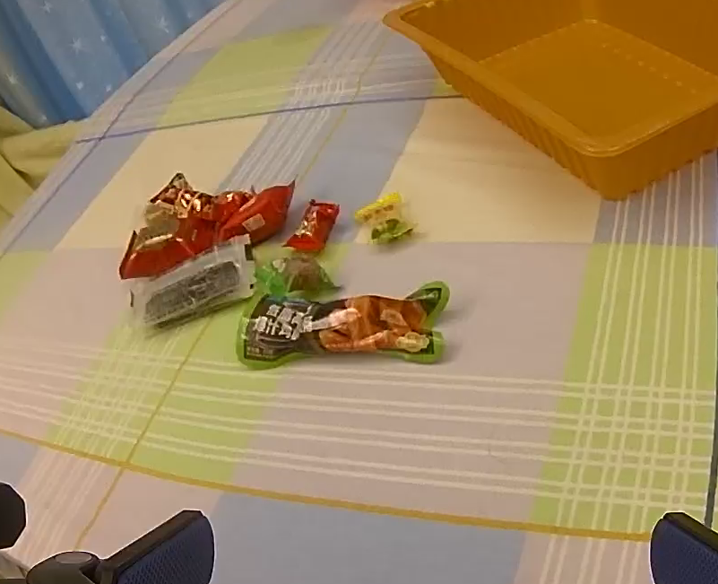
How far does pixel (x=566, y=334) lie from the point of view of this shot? Approx. 31.8 centimeters
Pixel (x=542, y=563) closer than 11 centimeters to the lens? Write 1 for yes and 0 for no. 0
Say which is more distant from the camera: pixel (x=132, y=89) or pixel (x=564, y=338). Pixel (x=132, y=89)
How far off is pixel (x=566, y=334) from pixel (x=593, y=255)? Approx. 5.9 centimeters
